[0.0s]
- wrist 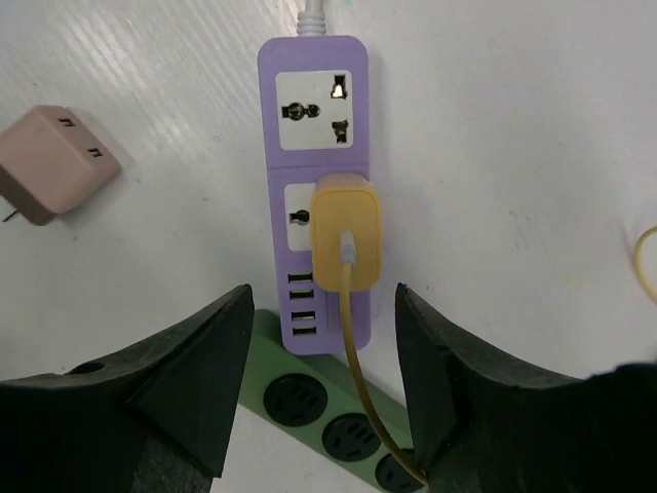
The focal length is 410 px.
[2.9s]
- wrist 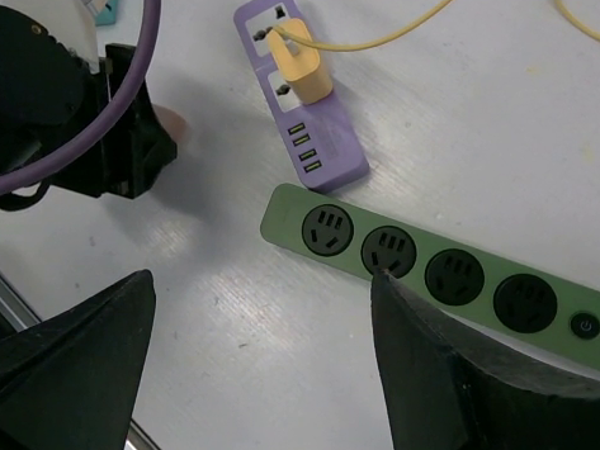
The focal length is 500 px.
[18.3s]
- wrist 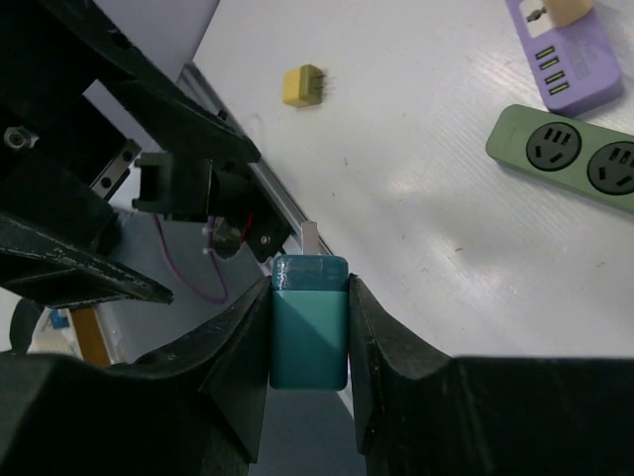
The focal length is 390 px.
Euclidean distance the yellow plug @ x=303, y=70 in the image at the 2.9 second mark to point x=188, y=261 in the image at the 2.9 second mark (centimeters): 18
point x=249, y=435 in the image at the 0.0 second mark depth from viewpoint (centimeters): 28
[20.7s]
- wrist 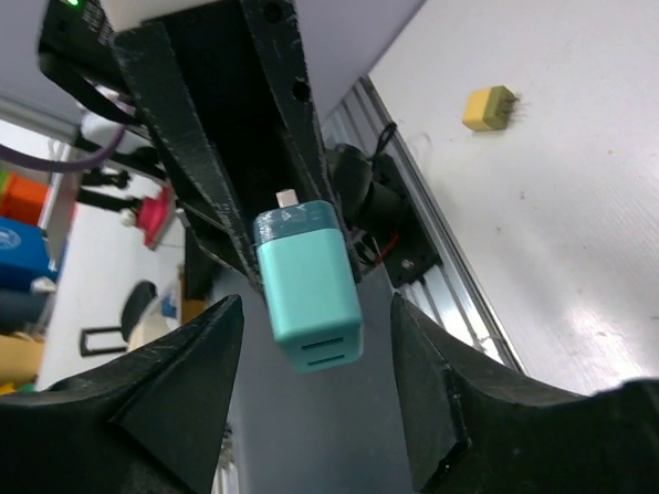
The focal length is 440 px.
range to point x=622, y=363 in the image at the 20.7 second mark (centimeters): 33
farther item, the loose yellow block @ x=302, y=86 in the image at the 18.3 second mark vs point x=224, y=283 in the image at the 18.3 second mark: point x=224, y=283 in the image at the 18.3 second mark
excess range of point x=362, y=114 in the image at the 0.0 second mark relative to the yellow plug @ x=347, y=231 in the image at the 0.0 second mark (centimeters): 3
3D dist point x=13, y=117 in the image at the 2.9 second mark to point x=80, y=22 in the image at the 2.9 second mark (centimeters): 10
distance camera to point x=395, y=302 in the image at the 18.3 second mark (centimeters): 40
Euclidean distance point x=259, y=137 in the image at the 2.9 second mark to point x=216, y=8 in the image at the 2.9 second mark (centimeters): 13
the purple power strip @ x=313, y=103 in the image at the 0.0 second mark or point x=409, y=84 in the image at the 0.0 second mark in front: purple power strip @ x=313, y=103 in the image at the 0.0 second mark
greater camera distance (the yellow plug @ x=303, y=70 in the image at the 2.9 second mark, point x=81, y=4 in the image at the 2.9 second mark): yellow plug @ x=303, y=70 in the image at the 2.9 second mark
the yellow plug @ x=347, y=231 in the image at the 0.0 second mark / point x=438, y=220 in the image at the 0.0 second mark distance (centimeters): 10
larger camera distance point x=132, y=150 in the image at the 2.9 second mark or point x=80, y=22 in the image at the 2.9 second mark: point x=132, y=150 in the image at the 2.9 second mark
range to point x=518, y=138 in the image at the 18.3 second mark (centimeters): 30
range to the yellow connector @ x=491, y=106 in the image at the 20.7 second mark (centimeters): 47
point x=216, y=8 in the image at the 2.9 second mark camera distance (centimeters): 43
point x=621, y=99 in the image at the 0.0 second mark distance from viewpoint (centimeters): 22
